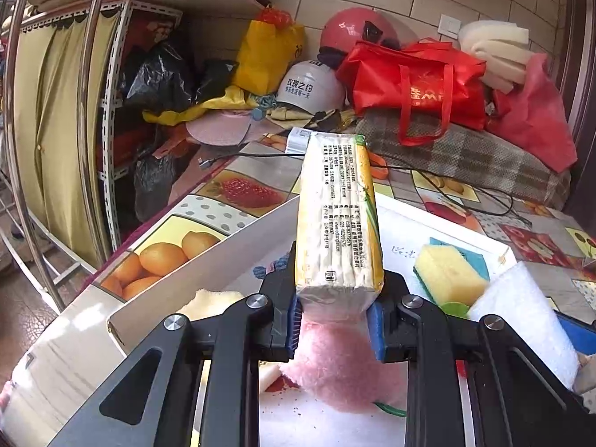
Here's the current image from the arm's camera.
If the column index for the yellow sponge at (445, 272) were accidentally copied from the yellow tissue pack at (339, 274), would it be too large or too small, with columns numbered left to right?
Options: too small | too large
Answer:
too small
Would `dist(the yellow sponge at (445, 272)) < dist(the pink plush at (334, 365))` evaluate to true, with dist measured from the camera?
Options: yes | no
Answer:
no
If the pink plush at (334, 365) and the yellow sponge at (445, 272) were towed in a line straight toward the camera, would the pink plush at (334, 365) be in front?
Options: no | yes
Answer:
yes
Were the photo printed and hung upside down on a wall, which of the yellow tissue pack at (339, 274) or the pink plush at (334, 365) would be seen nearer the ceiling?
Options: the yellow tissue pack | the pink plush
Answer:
the pink plush
